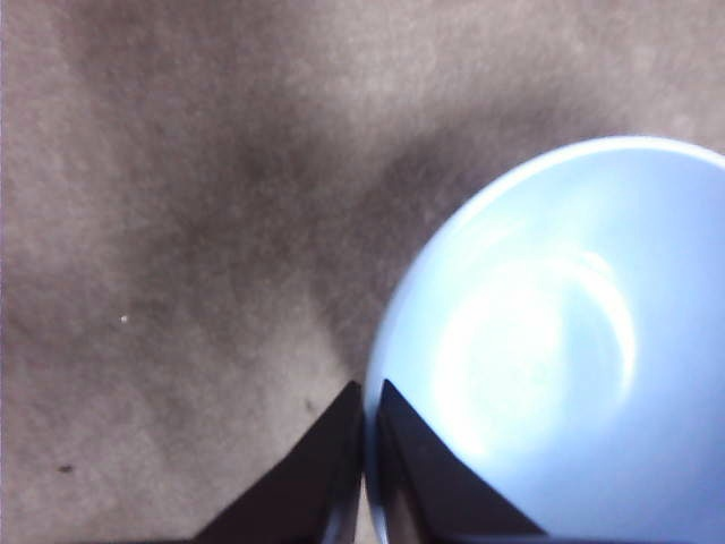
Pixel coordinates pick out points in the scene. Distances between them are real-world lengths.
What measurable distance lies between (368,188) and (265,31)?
62 millimetres

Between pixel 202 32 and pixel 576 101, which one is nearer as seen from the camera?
pixel 202 32

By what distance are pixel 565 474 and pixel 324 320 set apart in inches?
3.69

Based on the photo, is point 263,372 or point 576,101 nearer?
point 263,372

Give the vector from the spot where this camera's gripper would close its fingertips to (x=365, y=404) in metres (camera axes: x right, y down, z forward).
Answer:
(-0.002, -0.003, -0.019)

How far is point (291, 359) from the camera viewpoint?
17.1cm

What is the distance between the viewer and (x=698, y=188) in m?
0.142

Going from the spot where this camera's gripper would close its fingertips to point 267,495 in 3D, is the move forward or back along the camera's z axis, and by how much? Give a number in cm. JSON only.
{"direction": "back", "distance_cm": 4.7}

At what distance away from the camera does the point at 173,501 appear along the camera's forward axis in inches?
6.43

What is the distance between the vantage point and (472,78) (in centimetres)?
18.4

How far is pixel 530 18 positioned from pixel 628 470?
160mm

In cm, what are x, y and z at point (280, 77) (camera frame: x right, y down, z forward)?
(-3.0, -6.5, 17.2)

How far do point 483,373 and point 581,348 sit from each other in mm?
36

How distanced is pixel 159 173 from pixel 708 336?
0.596ft

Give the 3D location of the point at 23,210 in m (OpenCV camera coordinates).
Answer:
(-0.105, -0.019, 0.157)

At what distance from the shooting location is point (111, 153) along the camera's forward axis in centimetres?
16.2

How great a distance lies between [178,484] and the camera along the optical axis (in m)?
0.164

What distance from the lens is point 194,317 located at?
165 millimetres

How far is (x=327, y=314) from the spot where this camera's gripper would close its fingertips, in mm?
55

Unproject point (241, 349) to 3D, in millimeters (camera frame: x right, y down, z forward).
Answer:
(-42, 25, 168)

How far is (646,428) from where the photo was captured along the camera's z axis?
0.170 meters

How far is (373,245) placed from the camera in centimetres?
17.7

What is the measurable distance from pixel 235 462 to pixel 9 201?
0.106m

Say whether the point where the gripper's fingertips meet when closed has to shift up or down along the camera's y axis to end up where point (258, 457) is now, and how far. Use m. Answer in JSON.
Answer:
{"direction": "down", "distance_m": 0.031}
